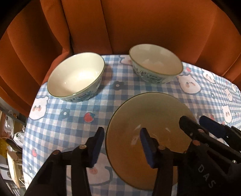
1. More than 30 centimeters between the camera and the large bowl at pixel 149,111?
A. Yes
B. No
B
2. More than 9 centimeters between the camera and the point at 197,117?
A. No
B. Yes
B
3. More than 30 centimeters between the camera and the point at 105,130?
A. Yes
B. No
B
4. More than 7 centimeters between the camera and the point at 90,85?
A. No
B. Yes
B
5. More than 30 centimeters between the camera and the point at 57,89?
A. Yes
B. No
B
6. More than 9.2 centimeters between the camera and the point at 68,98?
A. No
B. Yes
B
